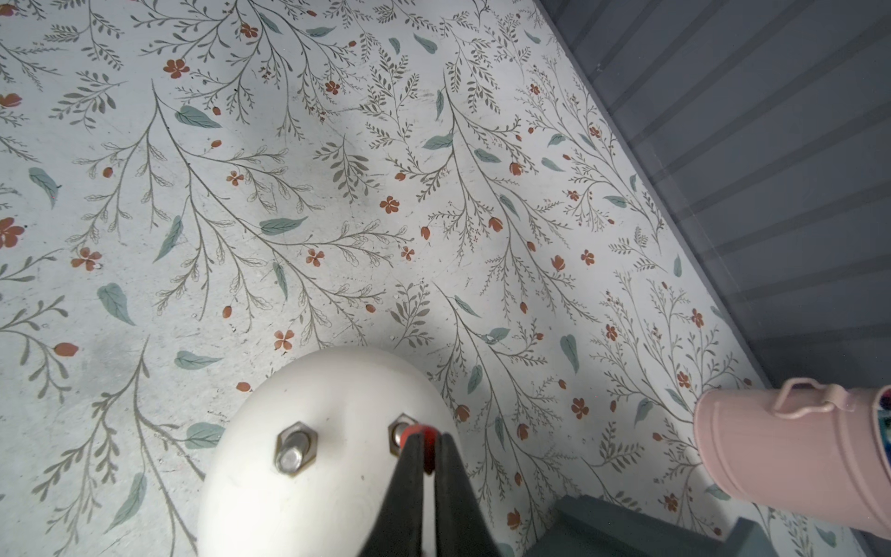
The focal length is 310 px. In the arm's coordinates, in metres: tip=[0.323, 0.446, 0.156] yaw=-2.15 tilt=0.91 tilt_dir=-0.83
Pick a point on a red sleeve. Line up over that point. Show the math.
Red sleeve: pixel (425, 432)
Where the gripper would land: (371, 432)
Gap right in the image ≈ -0.004 m
Gap up in the image ≈ 0.004 m
Image right, in the arm's axes = (cos(yaw), sin(yaw)) = (cos(-2.15), sin(-2.15)) = (-0.547, -0.837)
Image up, in the arm's axes = (-sin(yaw), cos(yaw)) = (0.837, -0.547)
Move = gap right × image right + gap up × image up = -0.004 × (-0.547, -0.837) + 0.004 × (0.837, -0.547) = (0.006, 0.001) m
New position = tip + move = (0.323, 0.446) + (0.006, 0.001) = (0.329, 0.447) m
Distance to move = √(0.006² + 0.001²) = 0.006 m
Lined up to begin with (within 0.02 m)? 0.006 < 0.02, so yes
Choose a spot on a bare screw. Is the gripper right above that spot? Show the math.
Bare screw: pixel (293, 453)
Where the gripper would land: (371, 432)
Gap right in the image ≈ -0.042 m
Gap up in the image ≈ -0.002 m
Image right, in the arm's axes = (cos(yaw), sin(yaw)) = (cos(-2.15), sin(-2.15)) = (-0.547, -0.837)
Image up, in the arm's axes = (-sin(yaw), cos(yaw)) = (0.837, -0.547)
Move = gap right × image right + gap up × image up = -0.042 × (-0.547, -0.837) + (-0.002) × (0.837, -0.547) = (0.021, 0.036) m
New position = tip + move = (0.323, 0.446) + (0.021, 0.036) = (0.344, 0.482) m
Distance to move = √(0.021² + 0.036²) = 0.042 m
Lined up (within 0.02 m)? 0.042 ≥ 0.02, so no
